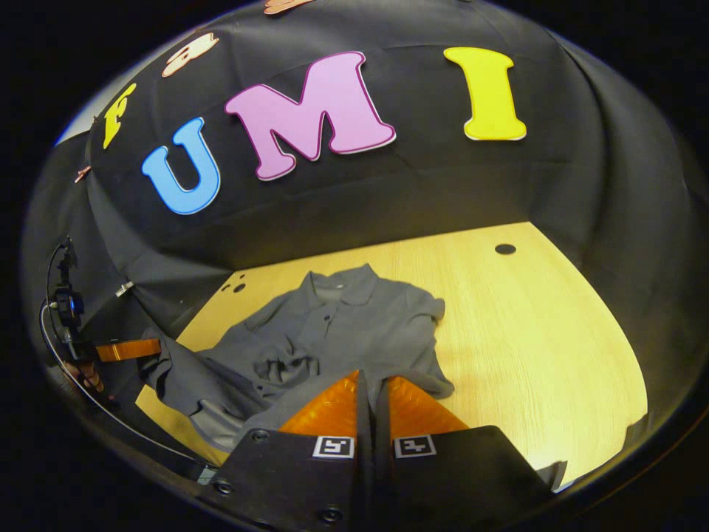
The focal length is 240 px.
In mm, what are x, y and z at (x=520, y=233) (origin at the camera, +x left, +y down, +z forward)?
(-454, -105, 533)

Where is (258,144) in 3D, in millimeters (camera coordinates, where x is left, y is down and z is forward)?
(238, -339, 479)

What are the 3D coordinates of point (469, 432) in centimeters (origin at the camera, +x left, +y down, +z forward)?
(-4.1, 6.9, 5.9)

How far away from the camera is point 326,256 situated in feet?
2.50

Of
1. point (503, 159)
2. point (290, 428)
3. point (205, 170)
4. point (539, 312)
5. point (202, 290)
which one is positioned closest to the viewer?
point (290, 428)

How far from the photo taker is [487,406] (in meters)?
0.22

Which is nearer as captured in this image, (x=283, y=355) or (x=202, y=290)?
(x=283, y=355)

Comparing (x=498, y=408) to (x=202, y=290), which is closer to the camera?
(x=498, y=408)

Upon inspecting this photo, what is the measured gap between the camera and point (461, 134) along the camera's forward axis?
0.42 meters

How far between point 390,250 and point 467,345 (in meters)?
0.40

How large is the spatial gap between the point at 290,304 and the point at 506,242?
0.59m

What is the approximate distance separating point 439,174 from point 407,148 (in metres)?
0.11

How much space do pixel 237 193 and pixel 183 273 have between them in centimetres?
52.5

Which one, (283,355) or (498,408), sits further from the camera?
(283,355)

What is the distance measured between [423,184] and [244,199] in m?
0.49

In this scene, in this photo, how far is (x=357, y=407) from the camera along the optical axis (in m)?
0.10

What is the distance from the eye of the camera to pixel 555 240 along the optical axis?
53.2cm

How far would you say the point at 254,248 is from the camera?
2.485 ft

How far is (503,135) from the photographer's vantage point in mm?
390

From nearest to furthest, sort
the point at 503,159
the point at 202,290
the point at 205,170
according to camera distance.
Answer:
the point at 503,159, the point at 205,170, the point at 202,290

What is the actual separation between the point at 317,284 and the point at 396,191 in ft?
1.11

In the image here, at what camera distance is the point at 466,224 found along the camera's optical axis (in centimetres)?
61.6

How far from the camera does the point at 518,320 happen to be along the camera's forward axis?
12.63 inches
